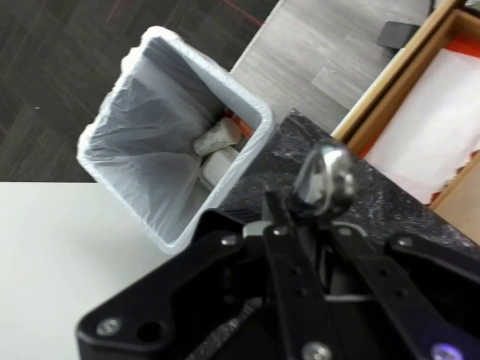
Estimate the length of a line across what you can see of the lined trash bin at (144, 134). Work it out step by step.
Physical size ~ 37.2 cm
Opposite edges: (117, 199), (222, 67)
Size in the image = sqrt((222 - 117)**2 + (199 - 67)**2) = 169 px
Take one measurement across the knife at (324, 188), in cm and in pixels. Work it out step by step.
Physical size ~ 3.3 cm
Opposite edges: (309, 223), (344, 146)
Size in the image = sqrt((344 - 309)**2 + (223 - 146)**2) = 85 px
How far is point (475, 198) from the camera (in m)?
0.552
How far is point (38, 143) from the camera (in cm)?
196.9
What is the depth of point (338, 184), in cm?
12.5
